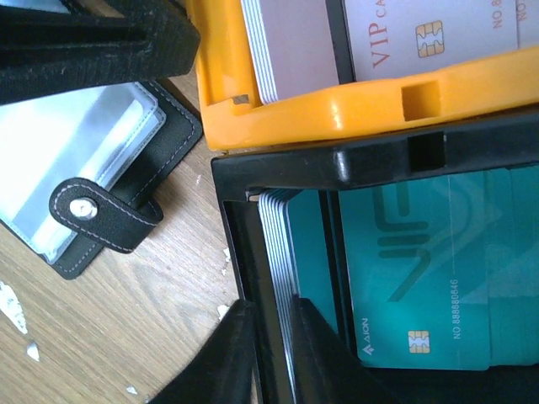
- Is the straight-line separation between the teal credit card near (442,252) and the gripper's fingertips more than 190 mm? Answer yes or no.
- no
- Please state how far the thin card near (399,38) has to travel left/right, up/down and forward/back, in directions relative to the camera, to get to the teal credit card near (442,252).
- 23 mm right, 81 mm down, 13 mm forward
